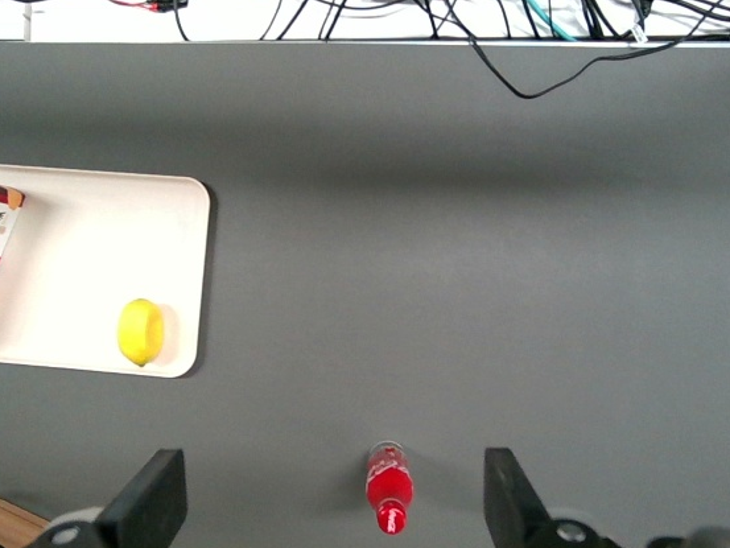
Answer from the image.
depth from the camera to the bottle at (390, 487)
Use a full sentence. The bottle at (390, 487) sits 509 millimetres from the camera.
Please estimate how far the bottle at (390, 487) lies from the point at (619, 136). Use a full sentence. A straight line from the bottle at (390, 487) to the point at (619, 136) would be 540 millimetres long.
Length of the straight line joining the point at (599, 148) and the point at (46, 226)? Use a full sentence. distance from the point at (599, 148) to the point at (46, 226) is roughly 749 millimetres
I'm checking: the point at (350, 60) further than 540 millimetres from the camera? yes
